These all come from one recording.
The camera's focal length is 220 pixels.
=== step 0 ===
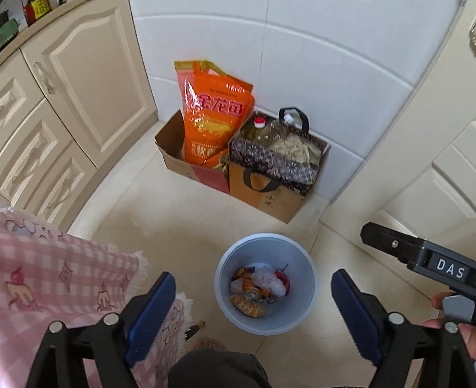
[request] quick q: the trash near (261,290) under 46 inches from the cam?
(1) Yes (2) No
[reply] (1) Yes
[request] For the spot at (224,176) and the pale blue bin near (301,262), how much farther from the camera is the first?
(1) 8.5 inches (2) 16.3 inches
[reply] (1) 8.5 inches
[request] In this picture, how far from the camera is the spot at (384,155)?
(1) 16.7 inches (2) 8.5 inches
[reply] (1) 16.7 inches
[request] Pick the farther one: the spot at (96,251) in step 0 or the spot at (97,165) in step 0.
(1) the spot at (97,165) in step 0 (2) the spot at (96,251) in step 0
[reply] (1) the spot at (97,165) in step 0
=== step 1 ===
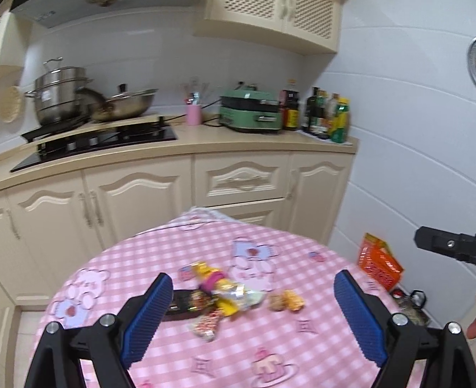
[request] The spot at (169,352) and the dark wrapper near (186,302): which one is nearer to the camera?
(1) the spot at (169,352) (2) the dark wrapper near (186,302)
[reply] (1) the spot at (169,352)
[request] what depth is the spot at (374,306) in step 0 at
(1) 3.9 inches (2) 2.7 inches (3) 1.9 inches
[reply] (2) 2.7 inches
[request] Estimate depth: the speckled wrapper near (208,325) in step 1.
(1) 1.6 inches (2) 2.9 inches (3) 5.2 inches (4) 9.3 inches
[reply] (4) 9.3 inches
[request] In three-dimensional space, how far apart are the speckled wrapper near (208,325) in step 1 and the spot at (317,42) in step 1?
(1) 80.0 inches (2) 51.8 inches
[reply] (2) 51.8 inches
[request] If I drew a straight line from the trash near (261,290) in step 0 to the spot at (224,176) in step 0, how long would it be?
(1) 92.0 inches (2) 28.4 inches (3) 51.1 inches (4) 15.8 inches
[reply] (4) 15.8 inches
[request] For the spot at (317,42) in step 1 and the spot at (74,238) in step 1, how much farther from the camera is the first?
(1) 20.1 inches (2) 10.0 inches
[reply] (2) 10.0 inches
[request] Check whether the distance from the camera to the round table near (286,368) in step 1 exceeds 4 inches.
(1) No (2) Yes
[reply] (2) Yes
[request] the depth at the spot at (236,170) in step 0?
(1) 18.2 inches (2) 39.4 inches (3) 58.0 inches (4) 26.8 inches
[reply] (4) 26.8 inches
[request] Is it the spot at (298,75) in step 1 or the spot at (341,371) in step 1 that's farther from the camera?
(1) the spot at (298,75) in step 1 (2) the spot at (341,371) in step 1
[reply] (1) the spot at (298,75) in step 1
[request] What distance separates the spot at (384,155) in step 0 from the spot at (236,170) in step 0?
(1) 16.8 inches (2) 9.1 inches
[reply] (1) 16.8 inches
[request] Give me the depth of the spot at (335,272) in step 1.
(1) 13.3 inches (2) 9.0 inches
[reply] (1) 13.3 inches
